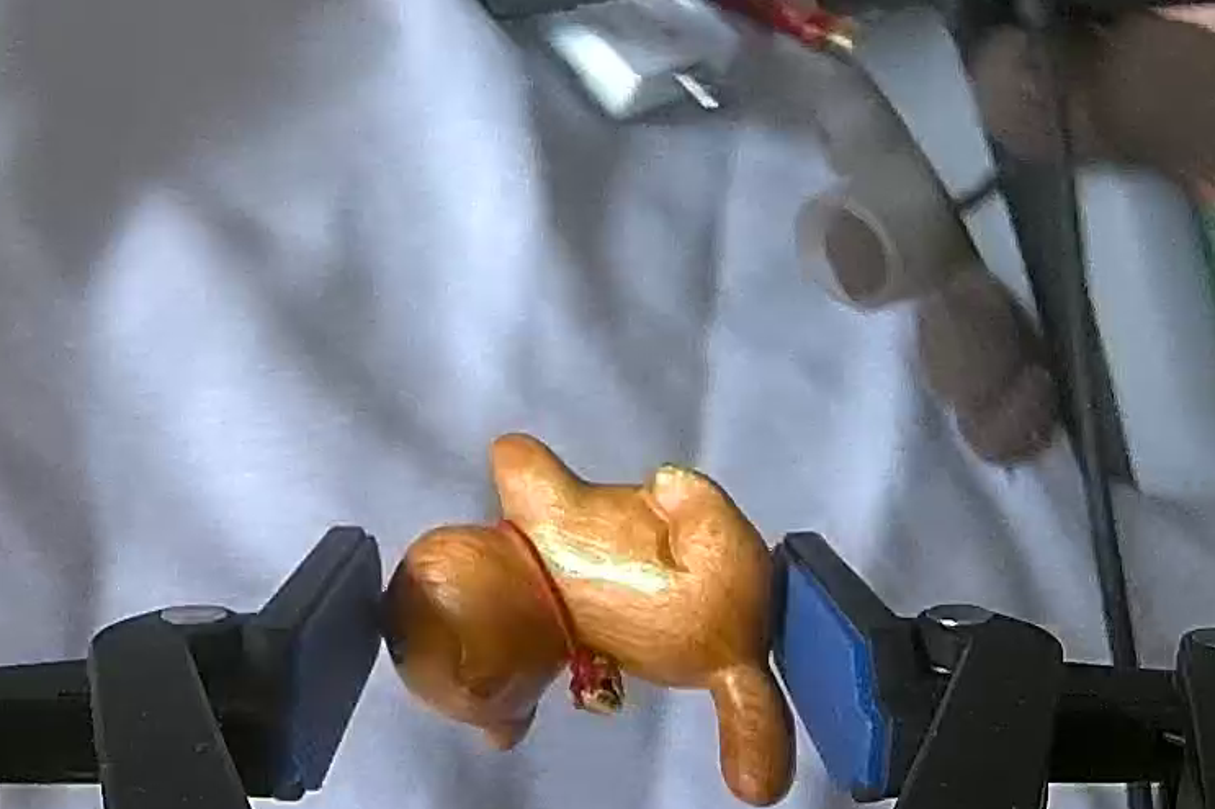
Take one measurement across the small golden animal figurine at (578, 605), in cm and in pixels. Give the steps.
Actual size ≈ 4.1 cm
Edges: (399, 564), (769, 649)
Size in pixels = √((769 − 399)² + (649 − 564)²) = 380 px
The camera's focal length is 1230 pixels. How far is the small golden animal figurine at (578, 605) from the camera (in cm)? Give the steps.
Depth = focal length × actual size ÷ size in pixels = 1230 × 4.1 ÷ 380 = 13.3 cm
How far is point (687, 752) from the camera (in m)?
0.195
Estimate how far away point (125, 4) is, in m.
0.258
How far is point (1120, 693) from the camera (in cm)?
8.8
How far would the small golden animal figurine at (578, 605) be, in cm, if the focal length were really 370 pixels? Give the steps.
Depth = focal length × actual size ÷ size in pixels = 370 × 4.1 ÷ 380 = 4.0 cm
